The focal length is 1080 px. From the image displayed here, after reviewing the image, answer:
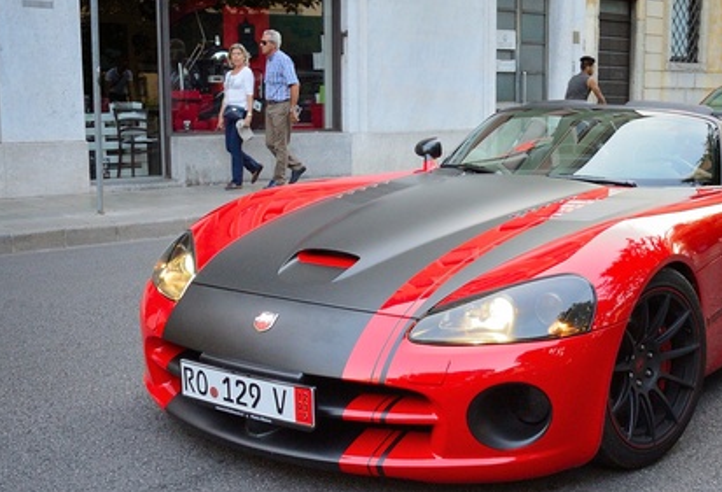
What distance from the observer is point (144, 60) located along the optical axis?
45.0 feet

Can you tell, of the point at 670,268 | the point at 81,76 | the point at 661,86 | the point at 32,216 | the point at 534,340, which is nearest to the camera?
the point at 534,340

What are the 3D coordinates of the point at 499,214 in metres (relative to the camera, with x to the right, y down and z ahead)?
(0.51, -0.12, 3.94)

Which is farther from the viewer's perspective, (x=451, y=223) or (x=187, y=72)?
(x=187, y=72)

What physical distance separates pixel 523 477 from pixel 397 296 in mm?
664

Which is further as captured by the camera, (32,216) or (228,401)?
(32,216)

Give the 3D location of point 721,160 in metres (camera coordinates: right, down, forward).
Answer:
(1.57, -0.38, 4.64)

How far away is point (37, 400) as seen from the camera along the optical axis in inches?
173

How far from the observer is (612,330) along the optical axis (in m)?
3.22

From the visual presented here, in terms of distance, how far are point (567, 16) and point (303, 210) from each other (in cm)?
1552

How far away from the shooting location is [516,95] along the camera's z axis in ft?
61.1

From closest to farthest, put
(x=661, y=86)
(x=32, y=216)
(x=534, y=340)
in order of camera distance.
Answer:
(x=534, y=340) → (x=32, y=216) → (x=661, y=86)

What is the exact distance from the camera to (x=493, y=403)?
3.15 meters

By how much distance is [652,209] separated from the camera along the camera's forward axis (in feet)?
12.9

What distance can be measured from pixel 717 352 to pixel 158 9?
10954mm

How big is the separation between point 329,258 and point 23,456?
1.24 metres

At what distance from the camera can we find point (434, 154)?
5.47 metres

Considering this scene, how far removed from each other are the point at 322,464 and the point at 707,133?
8.38ft

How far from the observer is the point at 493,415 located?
3156mm

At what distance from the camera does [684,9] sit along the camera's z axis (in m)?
21.9

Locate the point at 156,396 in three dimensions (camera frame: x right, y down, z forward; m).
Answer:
(-0.69, 0.51, 3.71)

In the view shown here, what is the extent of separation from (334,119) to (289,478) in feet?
41.6

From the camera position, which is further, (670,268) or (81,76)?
(81,76)
